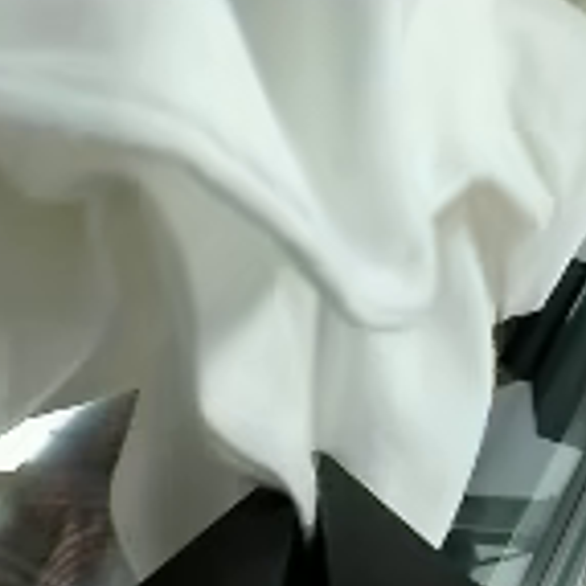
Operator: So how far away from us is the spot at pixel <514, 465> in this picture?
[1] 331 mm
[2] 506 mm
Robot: 2
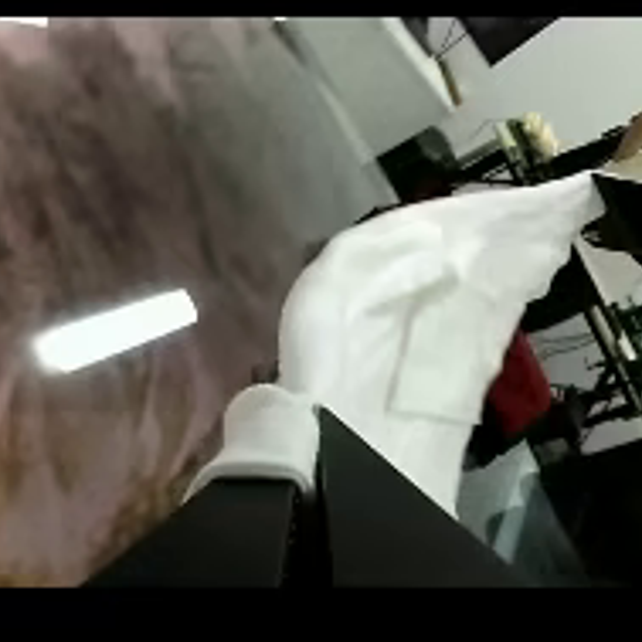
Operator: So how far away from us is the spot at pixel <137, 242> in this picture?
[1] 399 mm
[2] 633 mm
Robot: 2
